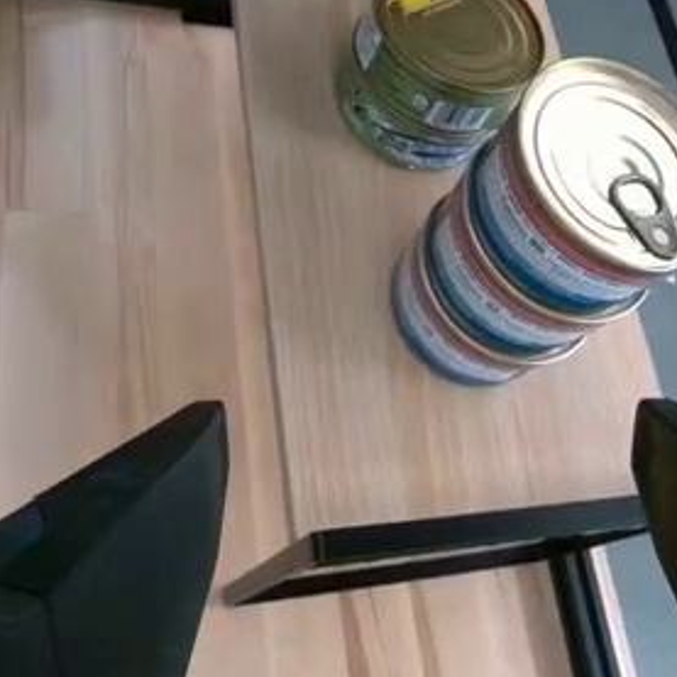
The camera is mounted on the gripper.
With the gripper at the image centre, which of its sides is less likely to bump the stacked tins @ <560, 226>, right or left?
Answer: left
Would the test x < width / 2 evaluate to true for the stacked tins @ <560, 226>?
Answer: no
